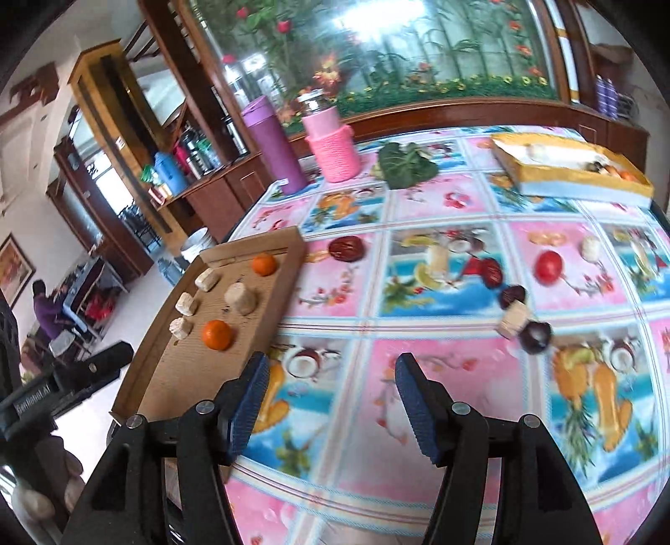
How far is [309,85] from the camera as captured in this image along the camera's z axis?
1.02 metres

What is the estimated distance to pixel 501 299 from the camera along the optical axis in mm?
180

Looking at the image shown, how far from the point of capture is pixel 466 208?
11.22 inches

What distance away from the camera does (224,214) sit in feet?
5.10

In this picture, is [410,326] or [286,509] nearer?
[286,509]

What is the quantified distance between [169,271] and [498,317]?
2.33 metres

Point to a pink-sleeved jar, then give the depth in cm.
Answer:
(333, 143), 41.0 cm

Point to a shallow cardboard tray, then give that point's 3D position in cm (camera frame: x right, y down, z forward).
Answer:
[268, 298], at (-6.0, 0.9, 24.3)

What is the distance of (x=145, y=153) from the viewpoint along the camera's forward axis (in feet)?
4.79

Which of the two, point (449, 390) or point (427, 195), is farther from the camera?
point (427, 195)

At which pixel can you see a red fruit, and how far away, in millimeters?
[549, 265], 164 millimeters

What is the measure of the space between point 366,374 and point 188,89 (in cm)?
178.3

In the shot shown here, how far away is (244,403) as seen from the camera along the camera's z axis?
0.268 ft

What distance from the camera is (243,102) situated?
1.16m

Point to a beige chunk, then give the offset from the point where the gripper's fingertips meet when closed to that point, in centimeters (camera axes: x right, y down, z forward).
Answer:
[513, 320], offset (13.1, -1.4, 2.2)

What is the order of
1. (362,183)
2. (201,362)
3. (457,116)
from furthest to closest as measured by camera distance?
(457,116) > (362,183) > (201,362)

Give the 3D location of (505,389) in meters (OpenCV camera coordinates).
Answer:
(0.123, 0.070, 0.141)

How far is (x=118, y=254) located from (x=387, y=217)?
395.6cm

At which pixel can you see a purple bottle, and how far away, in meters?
(274, 145), 0.446 meters

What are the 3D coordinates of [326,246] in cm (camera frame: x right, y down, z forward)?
(-0.6, -5.5, 33.3)

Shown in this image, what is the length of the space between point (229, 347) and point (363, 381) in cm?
15.7

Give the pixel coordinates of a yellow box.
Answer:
(574, 178)

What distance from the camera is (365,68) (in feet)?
3.02
